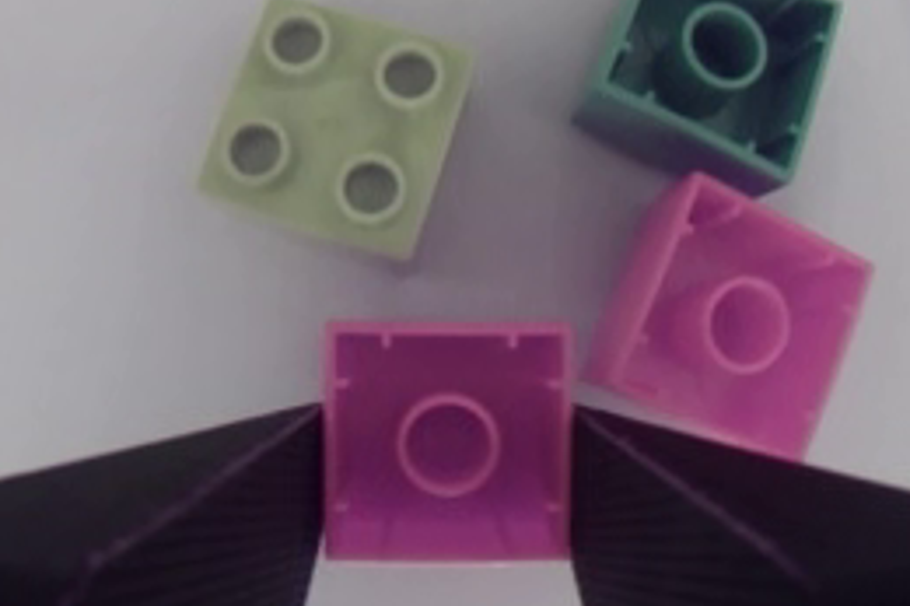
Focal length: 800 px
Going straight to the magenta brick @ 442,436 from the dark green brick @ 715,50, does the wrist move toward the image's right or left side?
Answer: Left
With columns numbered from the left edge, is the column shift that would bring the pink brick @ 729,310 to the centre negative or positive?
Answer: Negative
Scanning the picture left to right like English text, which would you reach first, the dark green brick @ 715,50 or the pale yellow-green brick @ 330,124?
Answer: The pale yellow-green brick
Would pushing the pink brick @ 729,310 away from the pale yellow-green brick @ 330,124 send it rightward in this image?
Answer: Yes
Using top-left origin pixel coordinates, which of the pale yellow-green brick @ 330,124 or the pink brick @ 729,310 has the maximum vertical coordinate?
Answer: The pink brick
